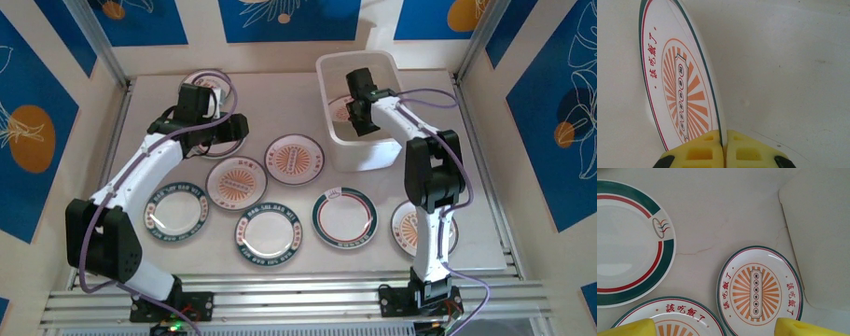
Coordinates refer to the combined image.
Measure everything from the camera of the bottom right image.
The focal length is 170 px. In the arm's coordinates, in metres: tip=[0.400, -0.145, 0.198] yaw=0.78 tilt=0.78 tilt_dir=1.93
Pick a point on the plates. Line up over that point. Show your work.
Plates: pixel (759, 296)
Going straight down, the gripper lands at: (672, 315)
Error right in the picture ≈ 0.159 m
Error up in the picture ≈ 0.028 m
Picture right, in the arm's axes = (cos(yaw), sin(yaw)) = (cos(0.78), sin(0.78)) = (0.711, 0.703)
Picture up, in the arm's axes = (-sin(yaw), cos(yaw)) = (-0.703, 0.711)
Move = error right × picture right + error up × picture up = 0.159 × (0.711, 0.703) + 0.028 × (-0.703, 0.711) = (0.093, 0.132) m
New position = tip + move = (0.400, -0.145) + (0.093, 0.132) = (0.493, -0.013) m
Distance to move = √(0.093² + 0.132²) = 0.161 m
Lined up already (within 0.02 m)? 0.161 ≥ 0.02, so no
